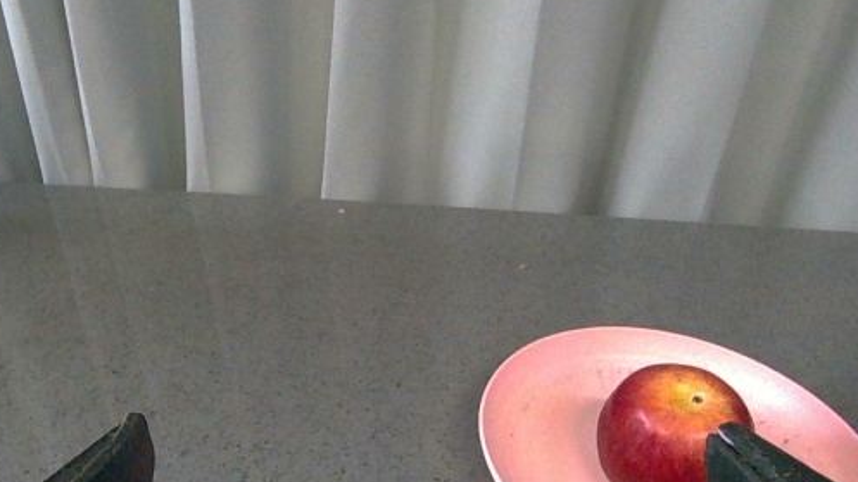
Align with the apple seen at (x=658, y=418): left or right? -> Right.
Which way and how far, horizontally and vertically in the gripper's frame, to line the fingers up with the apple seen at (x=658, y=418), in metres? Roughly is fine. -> Right by 0.15 m; down by 0.16 m.
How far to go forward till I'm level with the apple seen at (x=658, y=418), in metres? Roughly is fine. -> 0.20 m.
